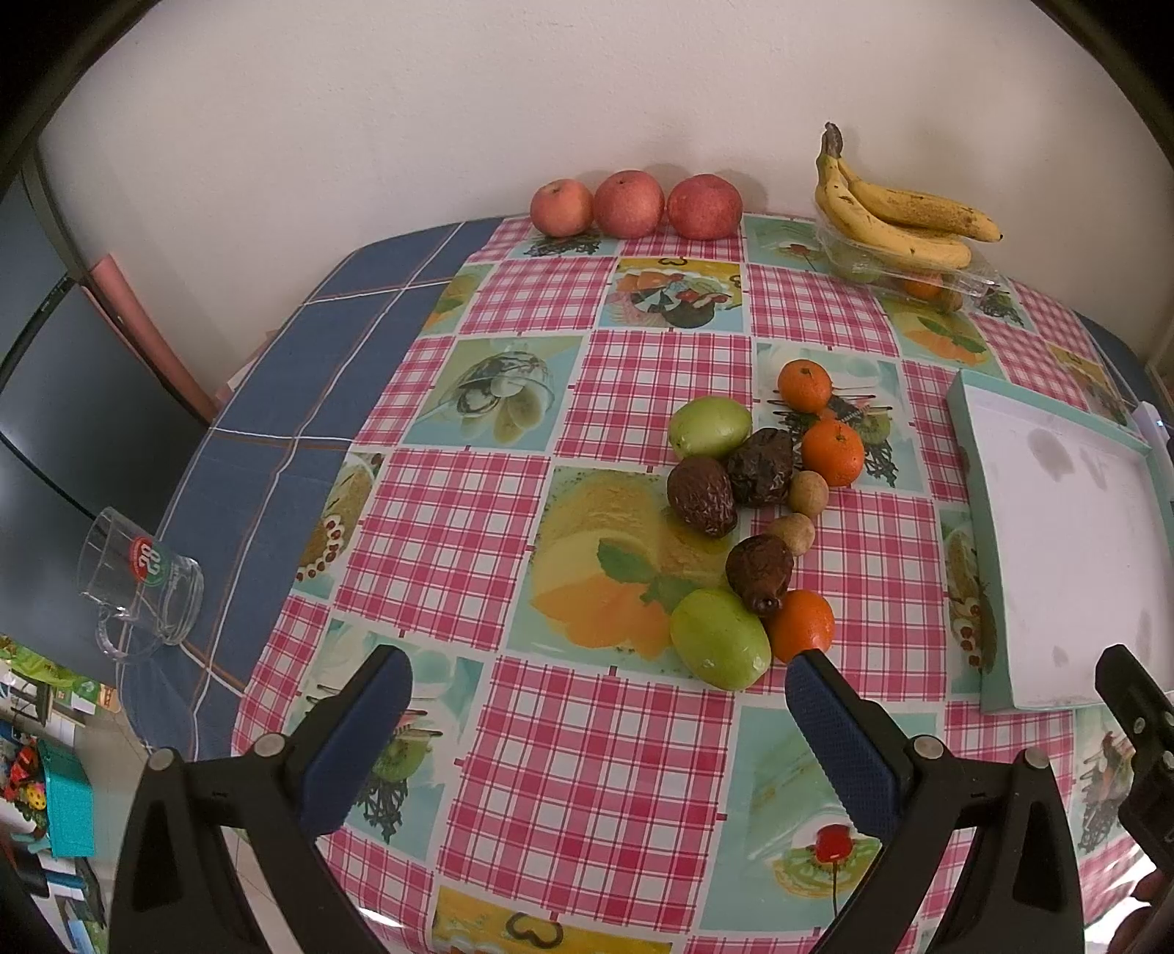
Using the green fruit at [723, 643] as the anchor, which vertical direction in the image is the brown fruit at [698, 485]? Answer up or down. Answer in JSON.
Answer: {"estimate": "up"}
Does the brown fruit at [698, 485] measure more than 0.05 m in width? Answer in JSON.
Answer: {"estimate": false}
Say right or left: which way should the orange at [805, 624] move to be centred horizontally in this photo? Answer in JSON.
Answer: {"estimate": "left"}
